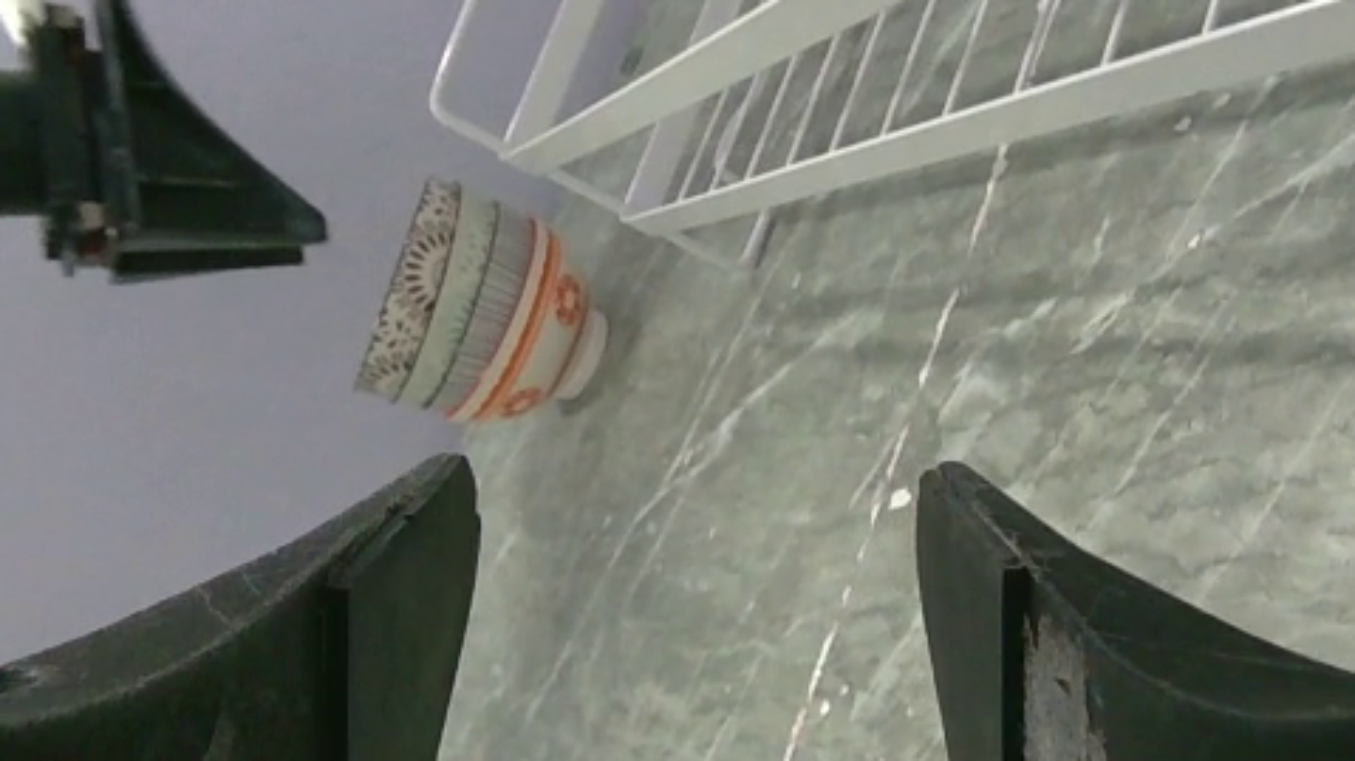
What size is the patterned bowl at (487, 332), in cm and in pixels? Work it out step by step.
True size ≈ 11.3 cm
Opposite edges: (390, 281), (601, 356)
Size in pixels = √((601 − 390)² + (356 − 281)²) = 224 px
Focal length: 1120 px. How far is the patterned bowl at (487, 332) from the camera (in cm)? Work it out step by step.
Depth = focal length × true size / size in pixels = 1120 × 11.3 / 224 = 56.5 cm
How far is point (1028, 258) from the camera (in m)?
0.301
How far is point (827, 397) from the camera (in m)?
0.365
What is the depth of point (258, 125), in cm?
73.8
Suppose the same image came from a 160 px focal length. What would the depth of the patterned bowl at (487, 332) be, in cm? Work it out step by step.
Depth = focal length × true size / size in pixels = 160 × 11.3 / 224 = 8.1 cm
